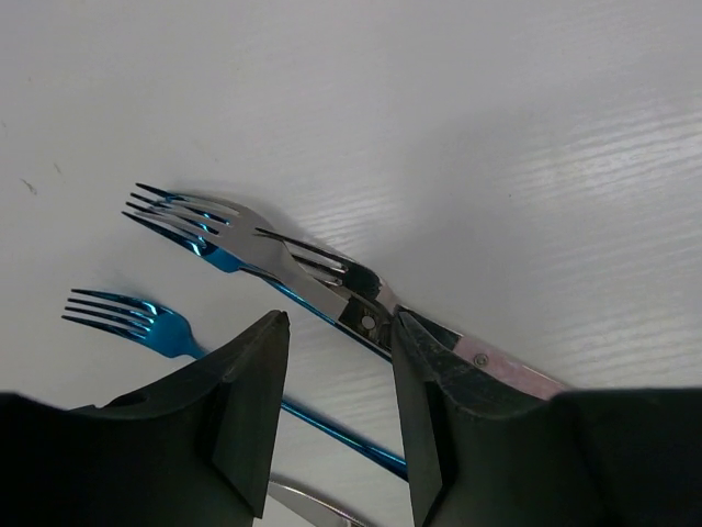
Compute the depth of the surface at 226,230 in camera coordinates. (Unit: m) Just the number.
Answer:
0.201
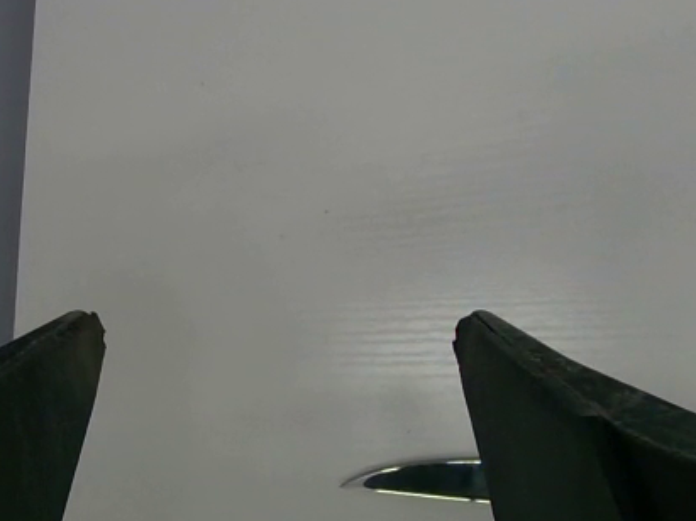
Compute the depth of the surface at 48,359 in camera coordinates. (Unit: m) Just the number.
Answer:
0.119
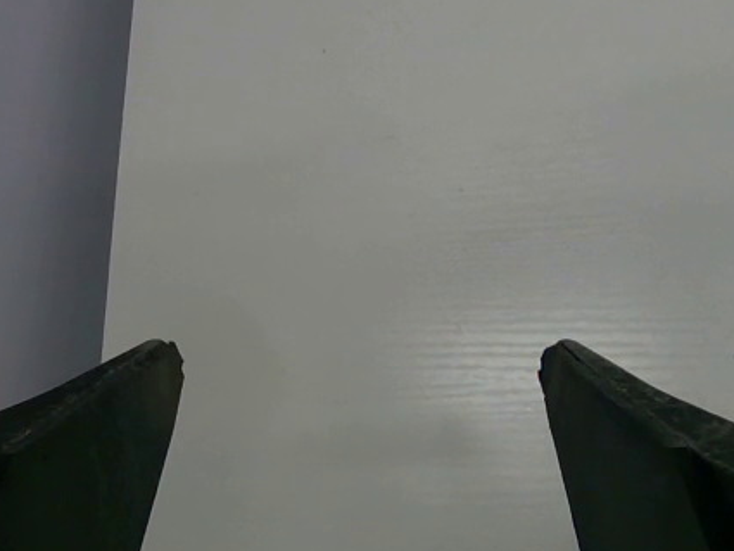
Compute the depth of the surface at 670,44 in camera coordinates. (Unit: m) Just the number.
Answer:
0.265
